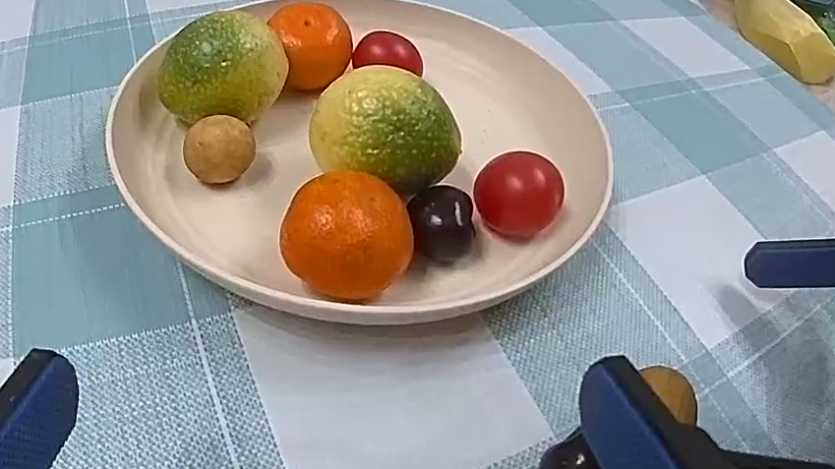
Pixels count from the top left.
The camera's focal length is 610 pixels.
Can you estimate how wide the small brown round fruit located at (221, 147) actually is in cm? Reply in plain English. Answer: Something like 2.6 cm.
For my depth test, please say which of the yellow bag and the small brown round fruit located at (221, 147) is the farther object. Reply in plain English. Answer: That would be the yellow bag.
